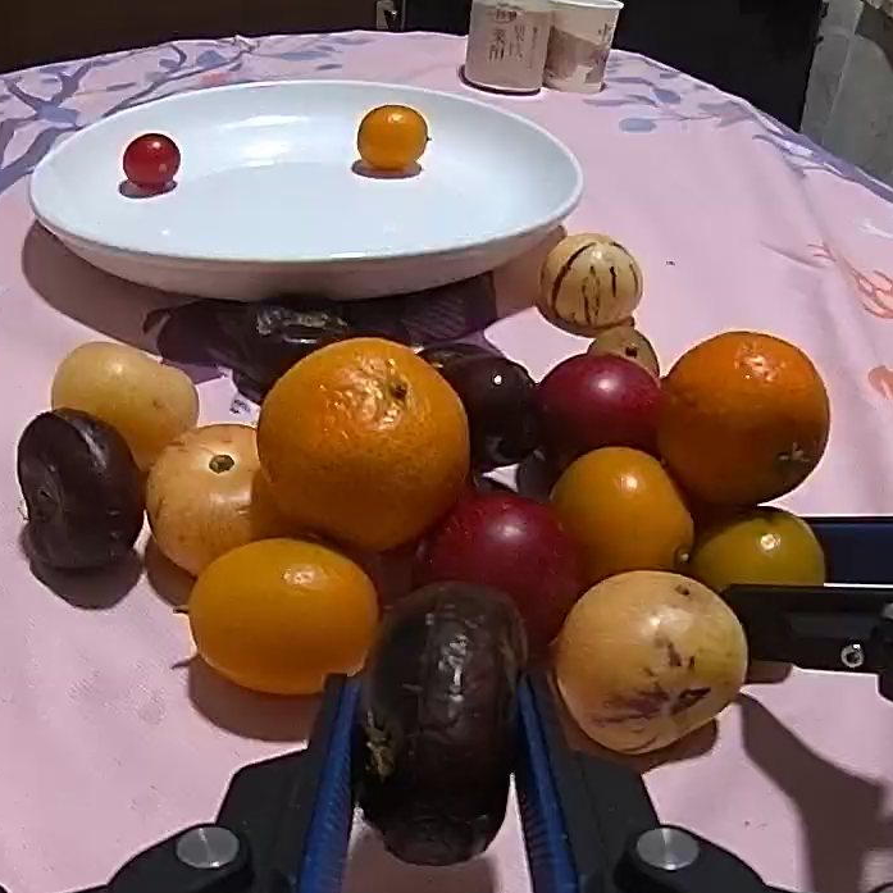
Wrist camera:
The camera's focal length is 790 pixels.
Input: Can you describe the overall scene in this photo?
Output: A robot gripper with blue-lined jaws is holding a dark brown, rounded item over a table with a pink patterned cloth. In front of it is a pile of round produce in orange, deep red, pale yellow and dark brown. Farther back are a white oval plate with two small round items on it and a pair of cups.
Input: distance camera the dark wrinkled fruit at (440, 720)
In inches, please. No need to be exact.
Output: around 4 inches
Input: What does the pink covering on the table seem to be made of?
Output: It seems to be made of fabric.
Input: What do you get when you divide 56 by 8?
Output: Dividing 56 by 8 gives 7.
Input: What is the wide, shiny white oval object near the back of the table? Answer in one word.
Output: Plate
